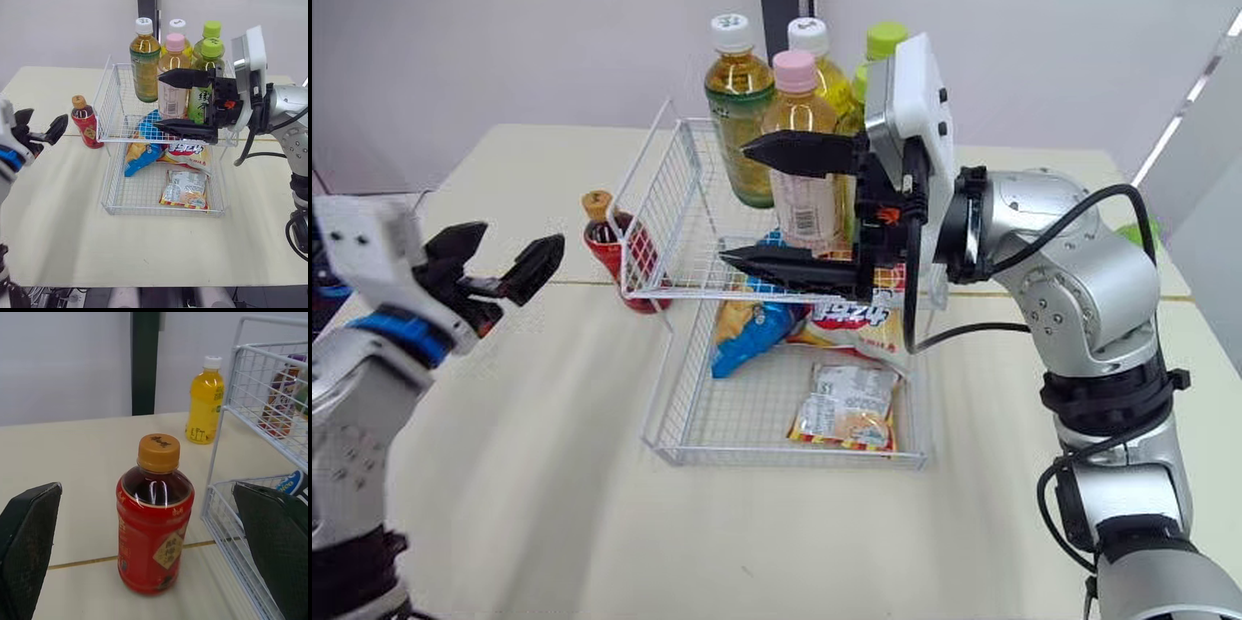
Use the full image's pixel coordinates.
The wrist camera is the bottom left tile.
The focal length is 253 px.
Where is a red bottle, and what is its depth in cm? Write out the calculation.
Pixel: (155, 524)
Edge pixels: (117, 514), (190, 514)
Span in pixels = 190 − 117 = 73 px
Actual span ≈ 5.5 cm
Distance = focal length × actual span / span in pixels = 253 × 5.5 / 73 = 19.1 cm
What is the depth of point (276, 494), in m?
0.08
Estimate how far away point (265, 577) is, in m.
0.08
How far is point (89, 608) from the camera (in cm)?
23.0
